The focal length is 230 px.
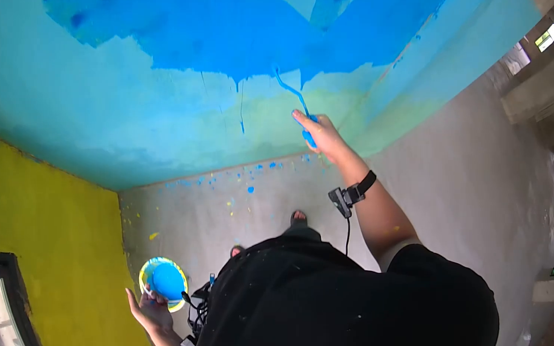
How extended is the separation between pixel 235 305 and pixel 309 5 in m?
0.63

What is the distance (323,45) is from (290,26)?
0.14 m

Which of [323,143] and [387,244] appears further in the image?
[323,143]

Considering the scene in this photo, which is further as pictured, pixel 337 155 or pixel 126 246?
pixel 126 246

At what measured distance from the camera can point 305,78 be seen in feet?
2.48

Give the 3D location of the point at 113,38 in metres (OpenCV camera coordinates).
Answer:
(-0.377, -0.307, 0.356)

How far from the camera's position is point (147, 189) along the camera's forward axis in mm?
1531

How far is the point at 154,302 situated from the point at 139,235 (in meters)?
1.16

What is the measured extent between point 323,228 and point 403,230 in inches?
51.81

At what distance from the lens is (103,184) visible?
1.23 meters

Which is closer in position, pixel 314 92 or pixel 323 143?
pixel 323 143

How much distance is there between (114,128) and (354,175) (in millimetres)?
799

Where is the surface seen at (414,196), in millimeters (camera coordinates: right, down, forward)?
(1185, 213, 1723)

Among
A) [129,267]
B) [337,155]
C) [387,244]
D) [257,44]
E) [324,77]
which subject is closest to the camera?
[387,244]

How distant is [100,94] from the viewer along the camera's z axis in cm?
49.1

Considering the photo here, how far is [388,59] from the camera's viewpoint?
70.6cm

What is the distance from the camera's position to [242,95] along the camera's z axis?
77.3 cm

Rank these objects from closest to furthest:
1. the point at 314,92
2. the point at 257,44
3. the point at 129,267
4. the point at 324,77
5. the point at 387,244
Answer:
the point at 387,244 → the point at 257,44 → the point at 324,77 → the point at 314,92 → the point at 129,267

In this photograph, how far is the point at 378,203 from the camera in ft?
1.34

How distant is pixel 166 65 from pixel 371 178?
575 mm

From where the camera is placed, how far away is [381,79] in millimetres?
828

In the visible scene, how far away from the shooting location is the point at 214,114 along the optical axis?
845 millimetres

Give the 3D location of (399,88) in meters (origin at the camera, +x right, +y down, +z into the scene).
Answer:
(0.521, -0.357, 0.820)
